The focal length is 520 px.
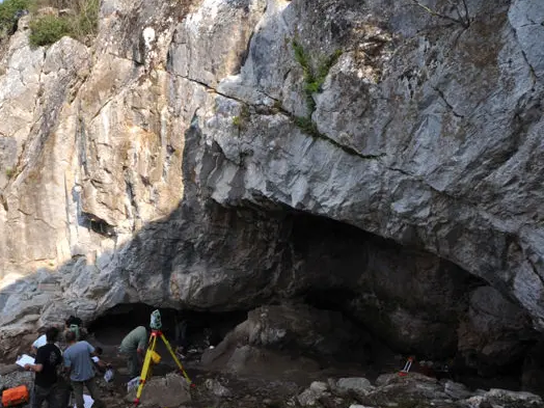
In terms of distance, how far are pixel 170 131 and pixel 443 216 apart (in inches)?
225

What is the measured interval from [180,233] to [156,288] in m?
1.47

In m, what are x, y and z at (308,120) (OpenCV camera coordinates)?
(0.57, -1.39, 8.73)

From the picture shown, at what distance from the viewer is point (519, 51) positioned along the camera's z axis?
6.81 metres

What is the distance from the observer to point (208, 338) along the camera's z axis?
42.2 ft

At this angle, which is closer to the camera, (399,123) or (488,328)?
(399,123)

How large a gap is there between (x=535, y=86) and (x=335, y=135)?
275 centimetres

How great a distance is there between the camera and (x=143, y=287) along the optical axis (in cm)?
1157

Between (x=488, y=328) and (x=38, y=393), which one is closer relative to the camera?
(x=38, y=393)

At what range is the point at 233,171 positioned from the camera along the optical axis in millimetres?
9959

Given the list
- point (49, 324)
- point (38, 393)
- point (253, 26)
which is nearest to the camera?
point (38, 393)

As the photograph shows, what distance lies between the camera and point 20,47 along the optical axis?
1486 cm

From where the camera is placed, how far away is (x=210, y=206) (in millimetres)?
10772

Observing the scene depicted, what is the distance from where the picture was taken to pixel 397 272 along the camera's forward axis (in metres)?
11.7

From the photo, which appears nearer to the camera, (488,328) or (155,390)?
(155,390)

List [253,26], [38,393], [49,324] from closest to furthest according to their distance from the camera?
[38,393]
[253,26]
[49,324]

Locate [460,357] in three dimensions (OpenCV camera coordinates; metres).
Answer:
(3.85, 3.19, 11.58)

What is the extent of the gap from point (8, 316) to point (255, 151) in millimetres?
7891

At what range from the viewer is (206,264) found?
11.4m

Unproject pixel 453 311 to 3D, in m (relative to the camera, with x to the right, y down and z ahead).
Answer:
(3.70, 2.24, 11.52)

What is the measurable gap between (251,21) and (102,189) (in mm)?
5164

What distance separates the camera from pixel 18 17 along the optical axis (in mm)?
16453

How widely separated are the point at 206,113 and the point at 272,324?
185 inches
